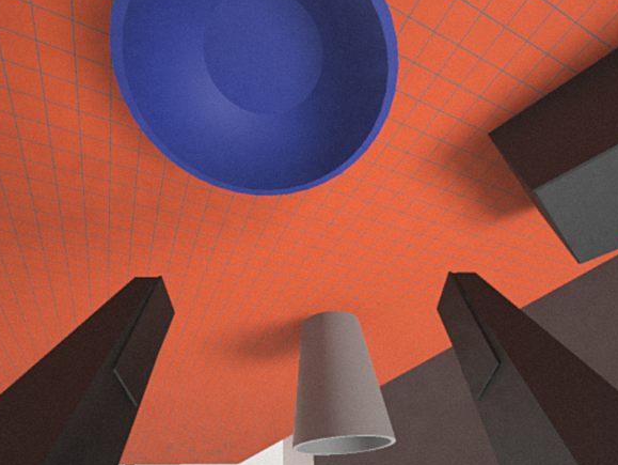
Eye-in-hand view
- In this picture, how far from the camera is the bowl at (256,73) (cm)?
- About 12.1 cm
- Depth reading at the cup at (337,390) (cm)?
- About 22.4 cm
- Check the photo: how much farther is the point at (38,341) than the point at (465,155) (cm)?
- About 12.2 cm
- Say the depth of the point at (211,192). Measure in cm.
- About 16.9 cm
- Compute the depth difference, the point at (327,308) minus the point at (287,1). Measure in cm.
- About 16.4 cm
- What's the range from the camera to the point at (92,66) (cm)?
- About 12.0 cm
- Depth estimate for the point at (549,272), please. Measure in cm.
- About 24.7 cm
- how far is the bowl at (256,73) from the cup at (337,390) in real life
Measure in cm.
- About 20.1 cm
